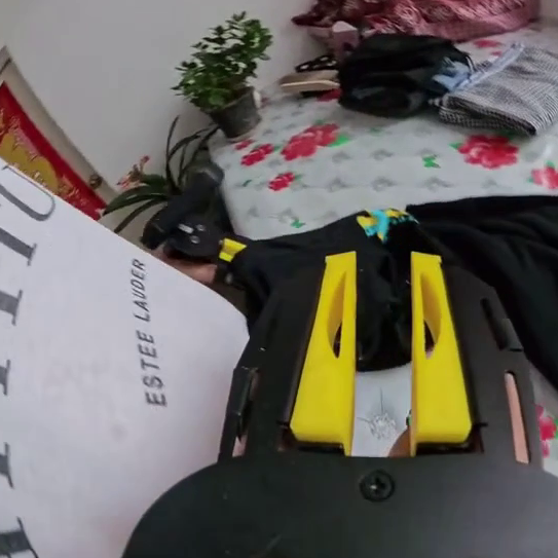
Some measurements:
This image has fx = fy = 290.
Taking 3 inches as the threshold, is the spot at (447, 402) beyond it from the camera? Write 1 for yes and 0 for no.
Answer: 0
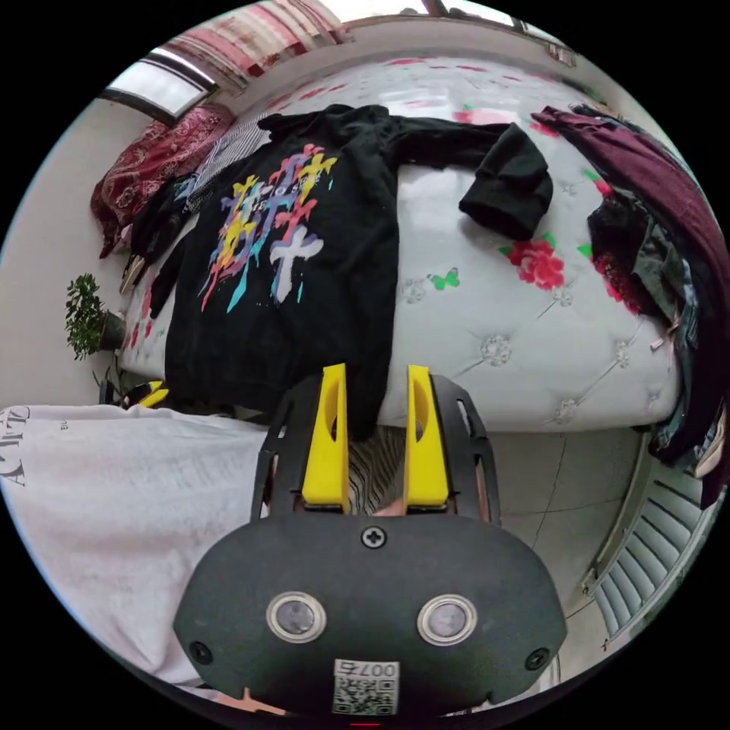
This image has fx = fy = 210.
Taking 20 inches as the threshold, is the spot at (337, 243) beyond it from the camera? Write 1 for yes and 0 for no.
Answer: 0
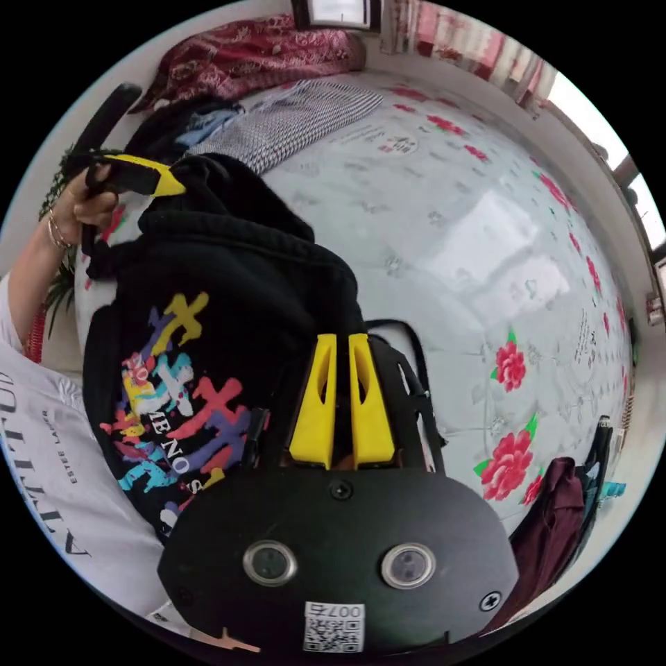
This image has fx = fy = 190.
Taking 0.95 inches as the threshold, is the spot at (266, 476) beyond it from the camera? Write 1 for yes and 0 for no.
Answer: 1
